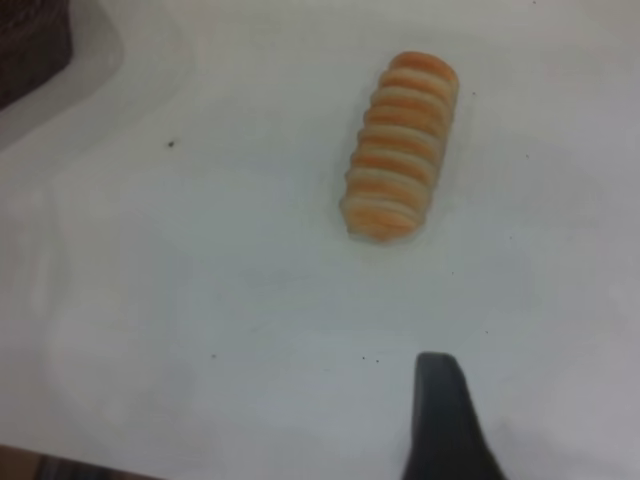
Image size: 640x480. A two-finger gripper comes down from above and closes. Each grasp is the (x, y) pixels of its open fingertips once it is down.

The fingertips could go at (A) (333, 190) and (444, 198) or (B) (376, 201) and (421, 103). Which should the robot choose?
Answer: A

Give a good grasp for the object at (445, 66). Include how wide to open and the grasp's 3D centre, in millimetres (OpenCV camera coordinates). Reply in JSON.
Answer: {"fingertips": [[343, 139], [457, 164]], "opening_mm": 86, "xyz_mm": [63, -70, 453]}

